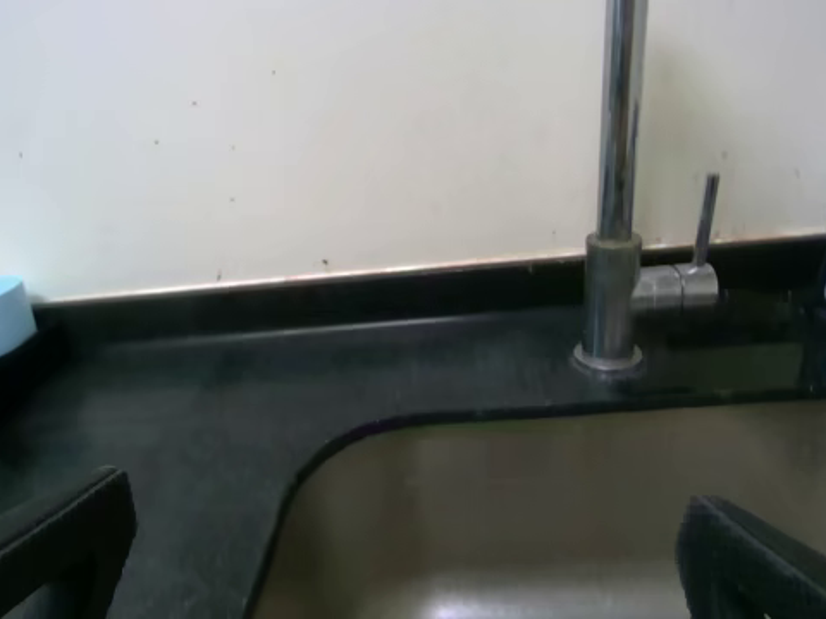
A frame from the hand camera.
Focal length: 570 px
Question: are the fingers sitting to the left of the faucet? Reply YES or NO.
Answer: YES

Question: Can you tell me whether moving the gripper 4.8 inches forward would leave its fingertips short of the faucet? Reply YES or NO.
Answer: YES

